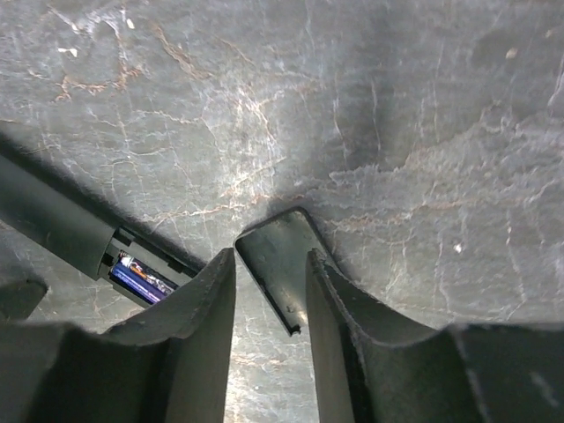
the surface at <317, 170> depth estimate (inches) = 6
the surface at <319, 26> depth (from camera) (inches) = 6
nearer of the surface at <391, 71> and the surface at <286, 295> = surface at <391, 71>
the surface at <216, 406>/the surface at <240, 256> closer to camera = surface at <216, 406>
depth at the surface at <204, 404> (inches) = 3
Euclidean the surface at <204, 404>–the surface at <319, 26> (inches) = 5
